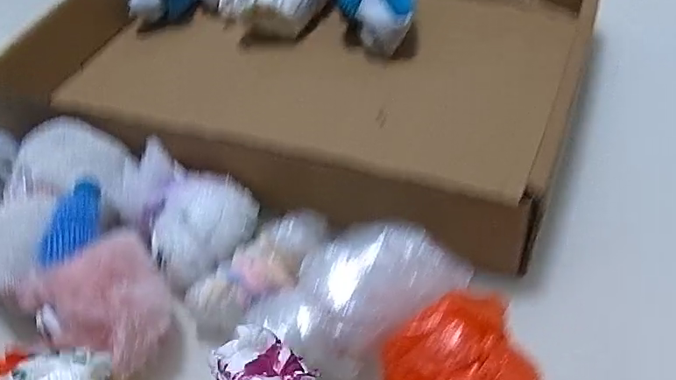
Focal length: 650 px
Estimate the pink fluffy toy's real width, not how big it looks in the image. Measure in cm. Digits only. 4.9
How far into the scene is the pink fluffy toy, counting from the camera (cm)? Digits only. 22.7
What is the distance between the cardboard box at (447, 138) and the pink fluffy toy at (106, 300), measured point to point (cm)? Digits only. 18.1
